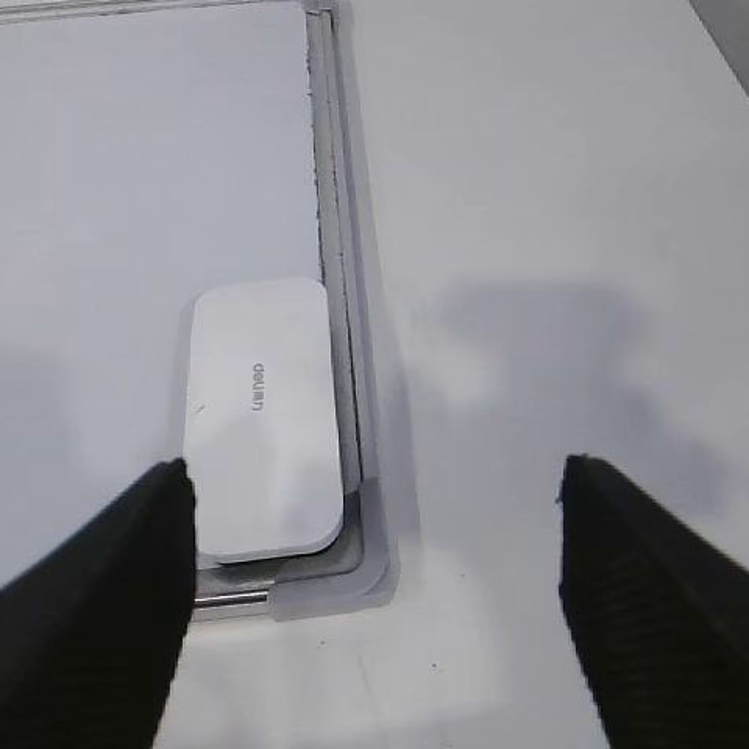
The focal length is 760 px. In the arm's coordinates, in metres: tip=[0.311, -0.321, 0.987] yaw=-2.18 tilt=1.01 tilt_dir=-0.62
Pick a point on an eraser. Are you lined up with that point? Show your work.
Eraser: pixel (264, 414)
Where the gripper would land if lowered vertically: (364, 704)
Error right in the picture ≈ -0.040 m
Error up in the picture ≈ 0.103 m
Picture right, in the arm's axes = (cos(yaw), sin(yaw)) = (cos(-2.18), sin(-2.18)) = (-0.572, -0.820)
Picture up, in the arm's axes = (-sin(yaw), cos(yaw)) = (0.820, -0.572)
Move = error right * picture right + error up * picture up = -0.040 * (-0.572, -0.820) + 0.103 * (0.820, -0.572) = (0.107, -0.026) m
Goal = tip + move = (0.311, -0.321) + (0.107, -0.026) = (0.418, -0.347) m
Distance to move = sqrt(0.107^2 + (-0.026)^2) = 0.110 m
Lined up (within 0.02 m)? 0.110 >= 0.02, so no
